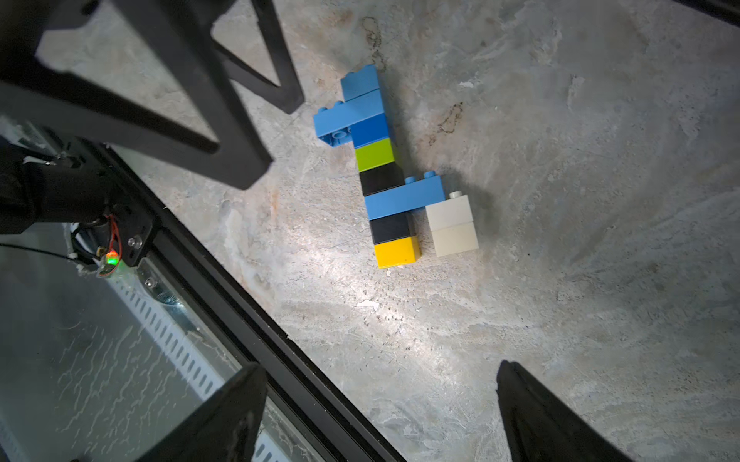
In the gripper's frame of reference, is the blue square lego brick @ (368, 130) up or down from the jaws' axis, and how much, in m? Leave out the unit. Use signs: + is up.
+0.059
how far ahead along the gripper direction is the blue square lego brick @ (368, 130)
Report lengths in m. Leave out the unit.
0.164
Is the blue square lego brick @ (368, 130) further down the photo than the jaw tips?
no
